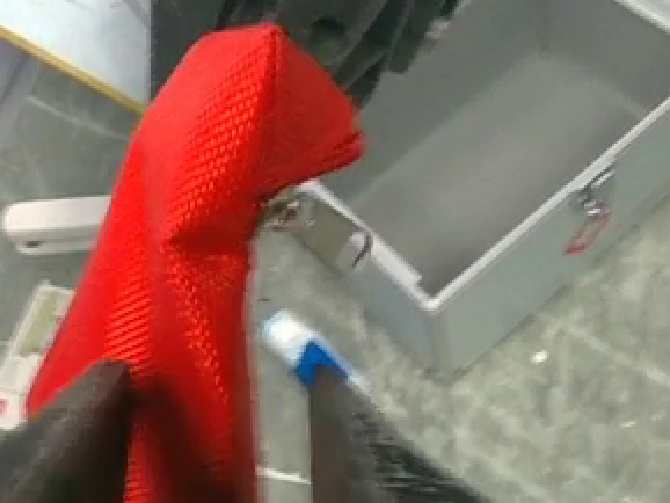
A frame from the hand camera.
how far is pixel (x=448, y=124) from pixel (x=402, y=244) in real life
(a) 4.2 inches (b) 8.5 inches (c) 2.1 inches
a
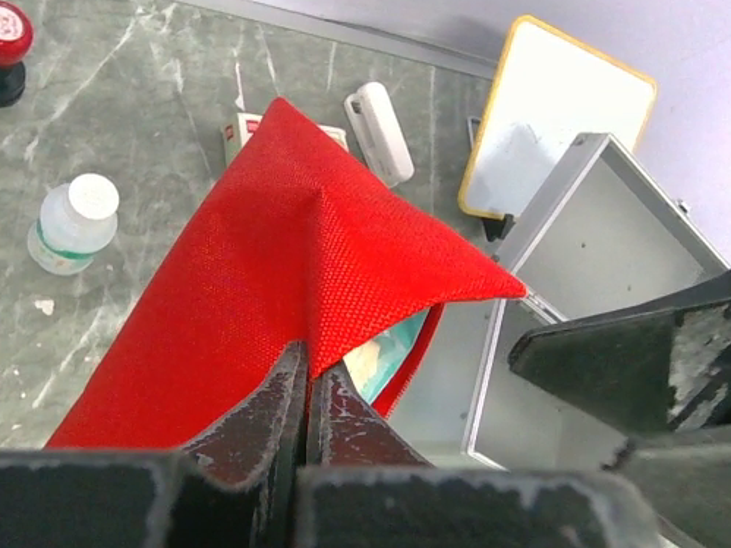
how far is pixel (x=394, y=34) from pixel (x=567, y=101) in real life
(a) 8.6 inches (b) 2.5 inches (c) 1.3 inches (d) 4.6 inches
a
